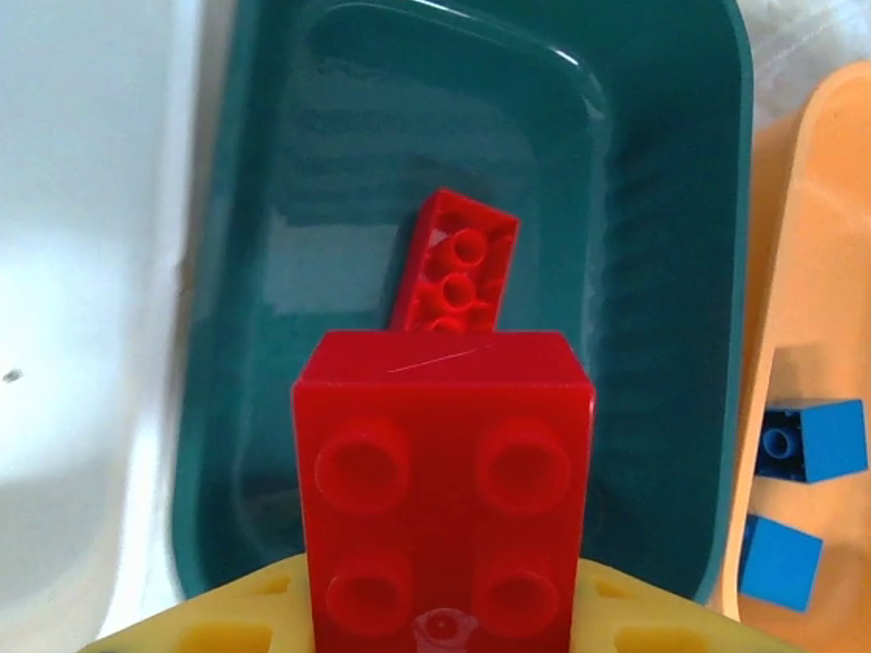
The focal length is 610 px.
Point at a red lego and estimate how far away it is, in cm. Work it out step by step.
Location: (442, 446)
Opposite edges: (306, 533), (579, 533)
Apparent size = 579 - 306 = 273 px
True size ≈ 3.0 cm
Distance from the camera = focal length * true size / apparent size = 610 * 3.0 / 273 = 6.7 cm
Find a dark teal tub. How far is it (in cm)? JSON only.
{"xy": [590, 115], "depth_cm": 25.3}
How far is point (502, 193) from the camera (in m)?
0.241
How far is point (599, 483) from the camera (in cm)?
23.4
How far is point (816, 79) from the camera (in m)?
0.311
